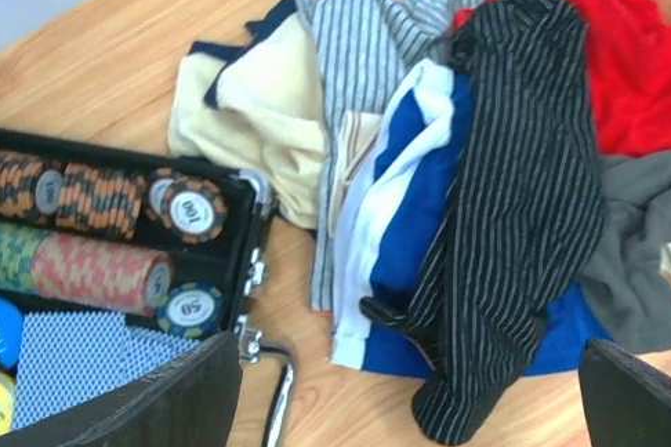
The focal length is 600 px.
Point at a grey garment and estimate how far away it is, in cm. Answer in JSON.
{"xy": [376, 32], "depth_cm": 36.3}
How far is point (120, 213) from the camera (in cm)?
35.4
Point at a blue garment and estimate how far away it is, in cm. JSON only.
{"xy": [392, 356], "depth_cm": 36.8}
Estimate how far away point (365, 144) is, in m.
0.340
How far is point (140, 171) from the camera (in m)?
0.363
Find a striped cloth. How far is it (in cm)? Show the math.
Pixel: (518, 231)
Edges: (423, 431), (571, 9)
Apparent size = √((571 − 423)² + (431 − 9)²) = 447 px
Physical size ≈ 24.3 cm
Distance from the camera = focal length × physical size / apparent size = 600 × 24.3 / 447 = 32.6 cm
